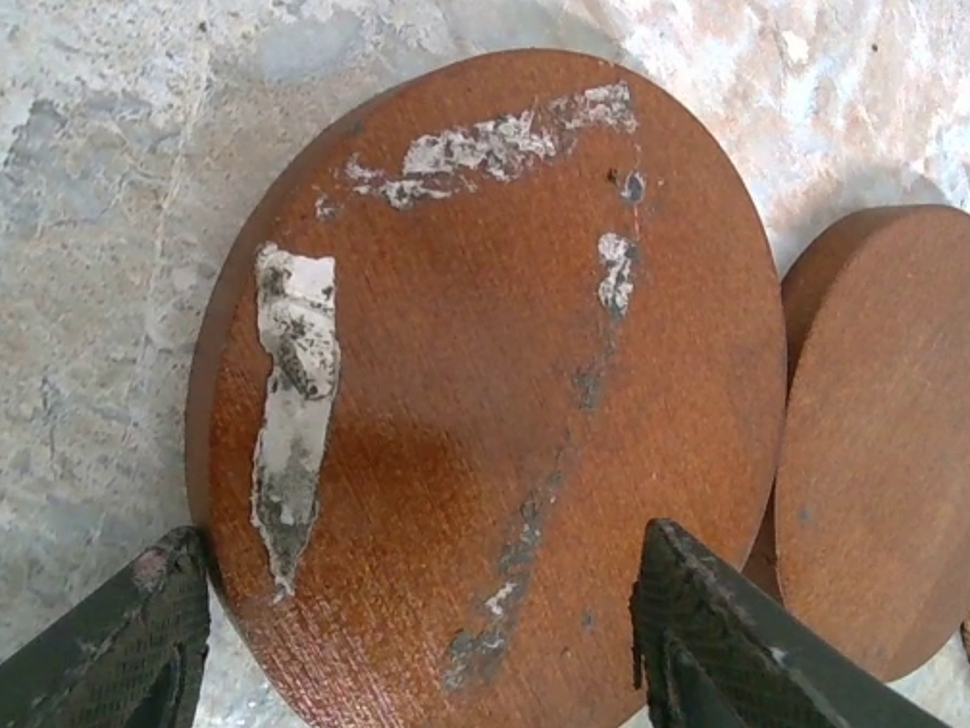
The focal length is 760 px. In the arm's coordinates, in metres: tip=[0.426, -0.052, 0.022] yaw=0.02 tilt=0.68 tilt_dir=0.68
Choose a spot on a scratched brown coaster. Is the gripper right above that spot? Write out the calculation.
Scratched brown coaster: at (489, 397)
Spot straight below the gripper: (401, 552)
Offset right in the image: about 0.014 m
Offset up in the image: about 0.020 m
Image right, in the arm's axes = (cos(yaw), sin(yaw)) = (cos(0.02), sin(0.02)) = (1.000, 0.020)
Image up, in the arm's axes = (-sin(yaw), cos(yaw)) = (-0.020, 1.000)
Move = offset right * image right + offset up * image up = 0.014 * (1.000, 0.020) + 0.020 * (-0.020, 1.000) = (0.014, 0.020) m
Target = tip + move = (0.426, -0.052) + (0.014, 0.020) = (0.440, -0.032) m
Length of the move = sqrt(0.014^2 + 0.020^2) = 0.024 m
Lined up (within 0.02 m)? 0.024 >= 0.02, so no
